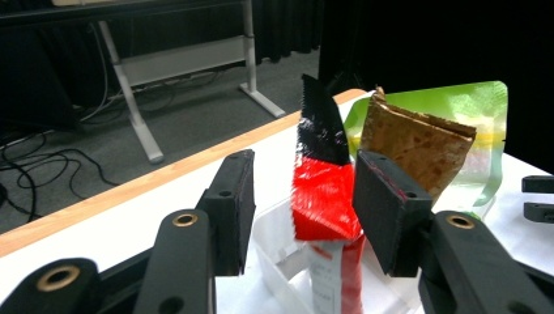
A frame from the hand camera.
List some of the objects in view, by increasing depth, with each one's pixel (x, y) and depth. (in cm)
brown snack packet: [431, 149], 22.0 cm
green plastic pouch: [482, 106], 25.5 cm
white plastic bin: [282, 259], 32.7 cm
metal table frame: [135, 71], 153.2 cm

